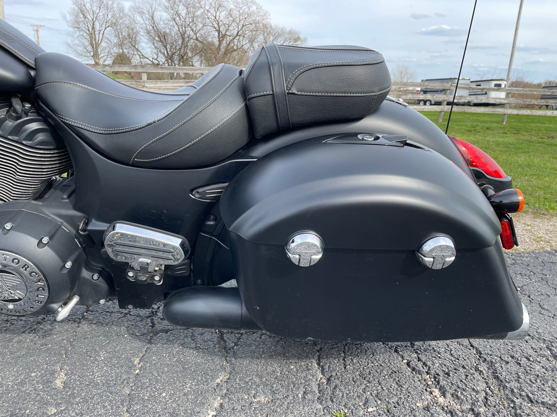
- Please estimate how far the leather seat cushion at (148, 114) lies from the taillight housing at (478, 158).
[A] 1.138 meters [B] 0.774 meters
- [B]
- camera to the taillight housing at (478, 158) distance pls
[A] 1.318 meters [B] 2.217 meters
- [A]
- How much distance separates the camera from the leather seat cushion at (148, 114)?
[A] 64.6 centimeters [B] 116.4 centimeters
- [B]
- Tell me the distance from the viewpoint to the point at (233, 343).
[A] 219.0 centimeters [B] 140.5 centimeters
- [B]
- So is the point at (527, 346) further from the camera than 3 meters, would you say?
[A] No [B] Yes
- [A]
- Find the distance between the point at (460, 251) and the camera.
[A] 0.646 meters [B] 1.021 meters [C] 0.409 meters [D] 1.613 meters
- [B]
